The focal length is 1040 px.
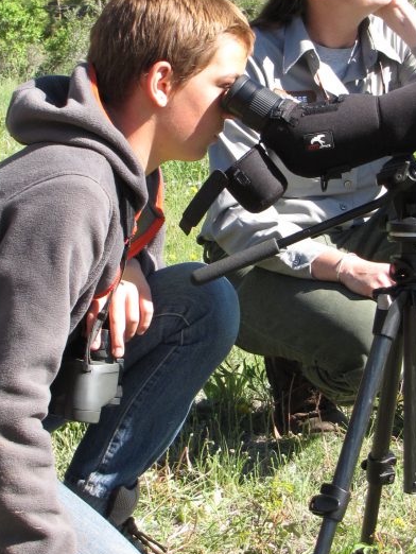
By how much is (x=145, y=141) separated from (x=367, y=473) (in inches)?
31.6

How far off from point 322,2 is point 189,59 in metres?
1.04

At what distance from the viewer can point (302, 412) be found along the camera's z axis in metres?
3.05

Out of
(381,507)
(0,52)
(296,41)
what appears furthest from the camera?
(0,52)

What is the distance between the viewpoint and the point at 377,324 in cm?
203

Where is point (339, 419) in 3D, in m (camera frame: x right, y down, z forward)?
(0.39, 0.42, 3.08)

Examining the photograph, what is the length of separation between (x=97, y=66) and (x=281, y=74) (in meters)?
1.01

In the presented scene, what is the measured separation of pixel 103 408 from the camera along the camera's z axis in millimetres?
2328

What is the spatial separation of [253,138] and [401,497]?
3.45 feet

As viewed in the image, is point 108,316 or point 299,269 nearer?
point 108,316

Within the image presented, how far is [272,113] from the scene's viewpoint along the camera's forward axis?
6.37 ft

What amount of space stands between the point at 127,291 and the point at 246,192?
39 centimetres

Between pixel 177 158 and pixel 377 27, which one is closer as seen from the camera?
pixel 177 158

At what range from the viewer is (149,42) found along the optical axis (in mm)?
1983

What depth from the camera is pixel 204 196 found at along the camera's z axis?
206cm

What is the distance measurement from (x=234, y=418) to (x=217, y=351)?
77 centimetres

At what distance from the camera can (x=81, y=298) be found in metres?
1.93

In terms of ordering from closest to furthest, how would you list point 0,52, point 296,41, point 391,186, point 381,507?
point 391,186 < point 381,507 < point 296,41 < point 0,52

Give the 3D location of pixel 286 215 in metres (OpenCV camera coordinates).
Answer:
(0.22, -0.17, 2.87)

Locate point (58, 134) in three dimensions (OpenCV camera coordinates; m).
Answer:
(-0.27, -0.26, 1.88)

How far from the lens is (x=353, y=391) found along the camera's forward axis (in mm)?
2798

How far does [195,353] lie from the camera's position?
2.37 meters
